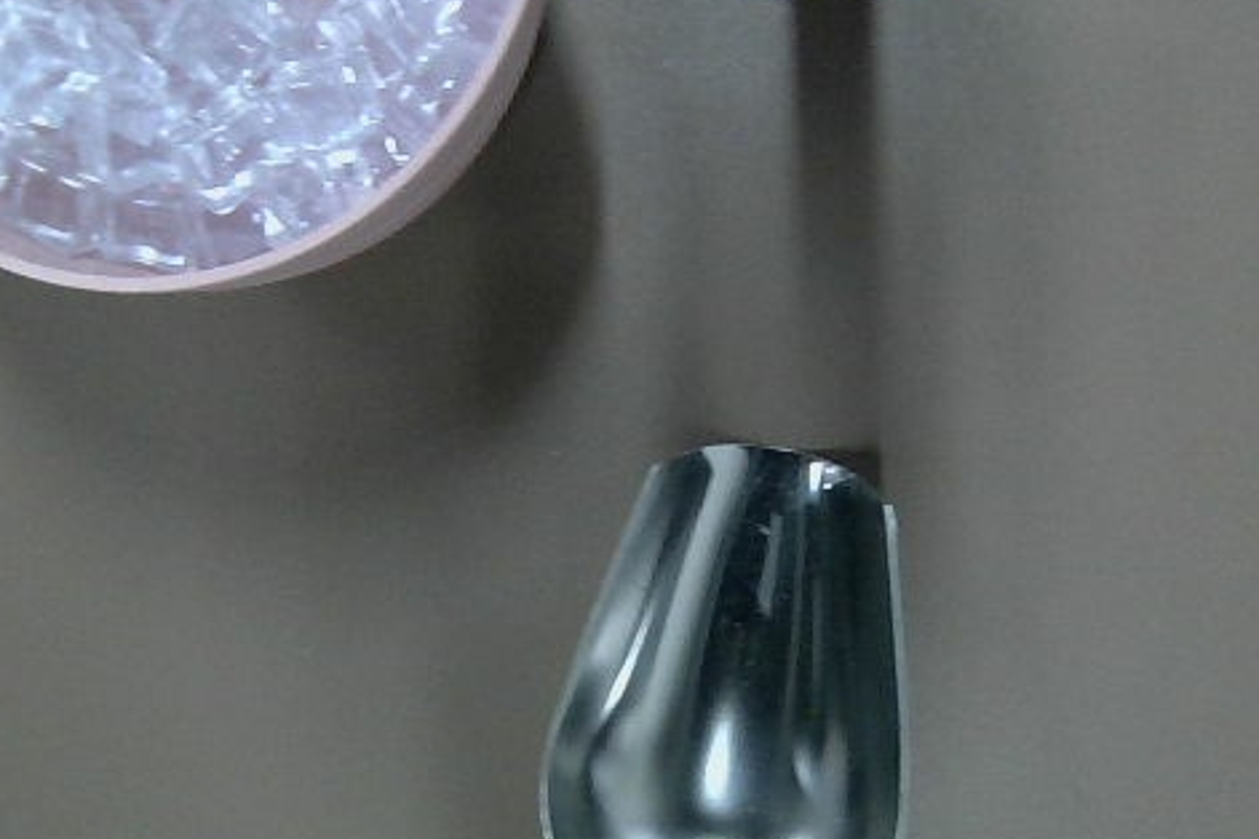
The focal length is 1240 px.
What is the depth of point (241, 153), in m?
0.330
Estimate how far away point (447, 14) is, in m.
0.328
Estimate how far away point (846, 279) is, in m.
0.372
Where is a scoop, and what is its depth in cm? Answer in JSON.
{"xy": [725, 757], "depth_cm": 34.5}
